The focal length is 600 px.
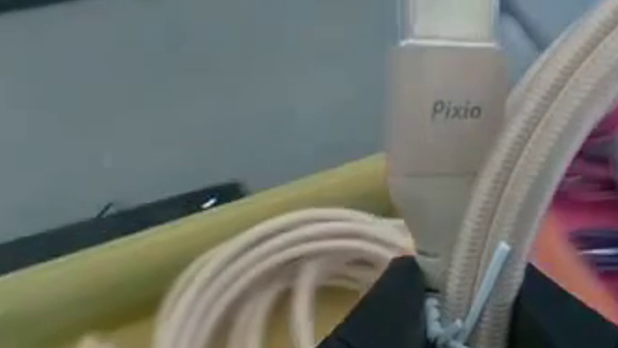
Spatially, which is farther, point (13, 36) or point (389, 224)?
point (13, 36)

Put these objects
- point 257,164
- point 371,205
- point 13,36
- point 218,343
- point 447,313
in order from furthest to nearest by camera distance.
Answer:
point 13,36
point 257,164
point 371,205
point 218,343
point 447,313

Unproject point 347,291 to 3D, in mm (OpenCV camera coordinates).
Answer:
(21, 63, 324)

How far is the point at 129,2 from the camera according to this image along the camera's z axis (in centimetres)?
177.2

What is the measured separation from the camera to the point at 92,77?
1.60m

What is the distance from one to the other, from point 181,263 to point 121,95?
4.372ft

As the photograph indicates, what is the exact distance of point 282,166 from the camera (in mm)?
1441

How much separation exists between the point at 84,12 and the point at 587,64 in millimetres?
1828

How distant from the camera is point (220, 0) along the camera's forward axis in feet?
5.85

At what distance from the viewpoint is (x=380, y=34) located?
1.72m

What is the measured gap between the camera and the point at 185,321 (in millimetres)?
290

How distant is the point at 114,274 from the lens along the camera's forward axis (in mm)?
304

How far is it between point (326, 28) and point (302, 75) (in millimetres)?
196

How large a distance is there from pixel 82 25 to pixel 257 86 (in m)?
0.51

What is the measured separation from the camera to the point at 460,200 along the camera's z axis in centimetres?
9.7

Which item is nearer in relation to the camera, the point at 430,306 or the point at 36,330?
the point at 430,306

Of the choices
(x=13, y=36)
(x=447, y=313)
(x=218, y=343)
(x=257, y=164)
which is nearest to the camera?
(x=447, y=313)

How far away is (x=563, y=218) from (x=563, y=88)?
305 millimetres

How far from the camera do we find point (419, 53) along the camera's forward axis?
93 millimetres

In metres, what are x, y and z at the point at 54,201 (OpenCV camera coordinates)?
(-0.533, 0.061, 1.386)

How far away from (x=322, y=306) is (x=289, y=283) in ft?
0.09

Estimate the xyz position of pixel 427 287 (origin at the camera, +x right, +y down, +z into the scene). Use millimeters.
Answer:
(19, 18, 94)

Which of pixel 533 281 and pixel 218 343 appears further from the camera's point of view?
pixel 218 343
